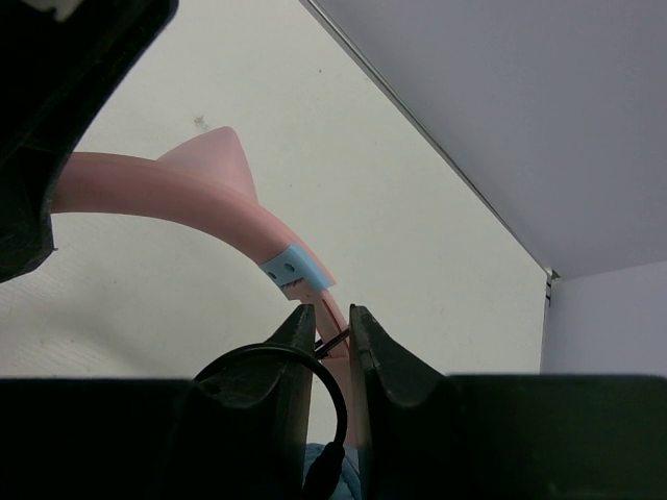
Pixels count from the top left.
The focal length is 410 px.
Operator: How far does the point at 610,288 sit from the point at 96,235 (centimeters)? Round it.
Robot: Around 81 cm.
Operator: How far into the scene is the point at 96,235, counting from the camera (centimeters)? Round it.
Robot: Around 31 cm.
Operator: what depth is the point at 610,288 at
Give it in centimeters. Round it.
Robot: Around 73 cm.
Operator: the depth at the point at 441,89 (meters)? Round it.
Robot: Around 0.60 m.
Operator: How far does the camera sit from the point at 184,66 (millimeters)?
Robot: Around 397 mm.
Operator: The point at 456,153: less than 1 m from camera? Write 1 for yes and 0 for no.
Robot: 1
